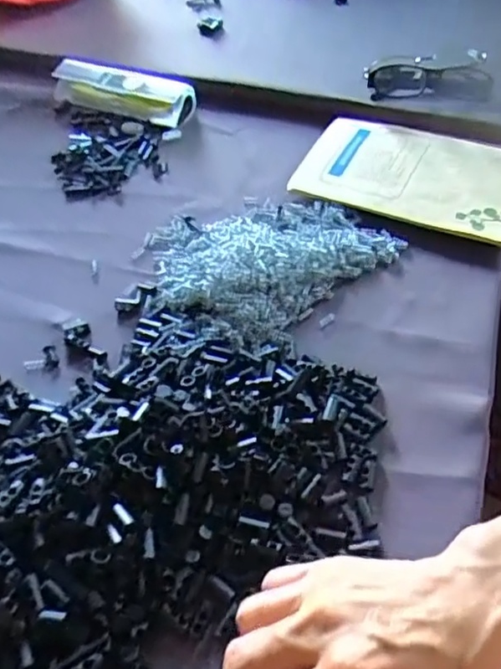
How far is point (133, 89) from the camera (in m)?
0.635
